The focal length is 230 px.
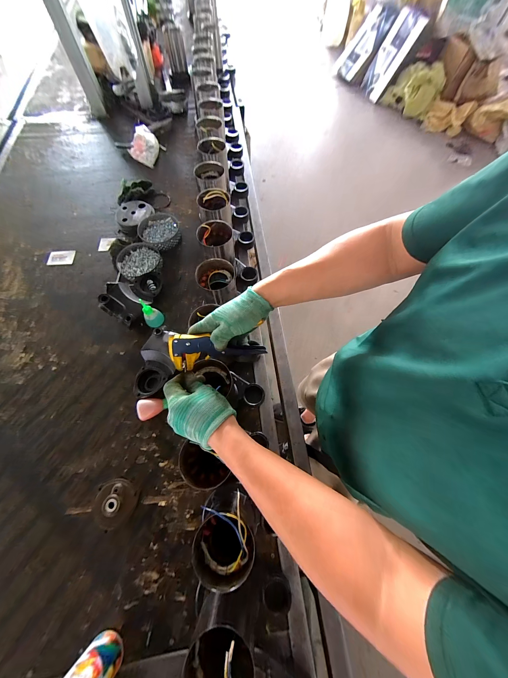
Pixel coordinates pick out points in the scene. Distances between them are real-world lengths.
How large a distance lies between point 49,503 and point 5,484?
0.11 meters

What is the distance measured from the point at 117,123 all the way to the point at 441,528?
1.68 metres

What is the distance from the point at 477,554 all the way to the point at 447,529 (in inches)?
0.84

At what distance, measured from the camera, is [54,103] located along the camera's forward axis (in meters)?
1.12

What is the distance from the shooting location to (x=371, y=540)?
24.5cm

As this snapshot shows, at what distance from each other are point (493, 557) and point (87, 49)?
1.88m

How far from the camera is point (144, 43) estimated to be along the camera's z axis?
105.8cm

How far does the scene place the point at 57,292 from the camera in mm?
710

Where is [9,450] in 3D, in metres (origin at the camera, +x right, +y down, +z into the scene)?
(-0.575, 0.262, 0.542)

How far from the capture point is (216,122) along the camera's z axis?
78.2cm

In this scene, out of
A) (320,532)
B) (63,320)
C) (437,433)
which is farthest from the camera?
(63,320)

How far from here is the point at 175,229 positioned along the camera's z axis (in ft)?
2.58

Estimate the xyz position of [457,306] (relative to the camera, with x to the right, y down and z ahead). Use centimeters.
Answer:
(18.6, -2.9, 21.0)

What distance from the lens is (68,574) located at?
460 mm

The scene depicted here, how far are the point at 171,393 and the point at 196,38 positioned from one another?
1.57m

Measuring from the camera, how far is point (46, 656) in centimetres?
41.4

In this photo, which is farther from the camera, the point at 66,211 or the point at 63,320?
the point at 66,211

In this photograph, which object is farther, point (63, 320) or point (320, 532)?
point (63, 320)

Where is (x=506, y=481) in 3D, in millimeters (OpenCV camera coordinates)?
(174, 98, 158)

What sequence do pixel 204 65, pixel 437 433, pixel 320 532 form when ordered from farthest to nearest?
pixel 204 65 > pixel 320 532 > pixel 437 433

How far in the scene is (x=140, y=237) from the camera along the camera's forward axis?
0.74 metres

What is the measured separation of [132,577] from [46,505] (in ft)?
0.80

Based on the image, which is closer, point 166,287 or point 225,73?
point 166,287
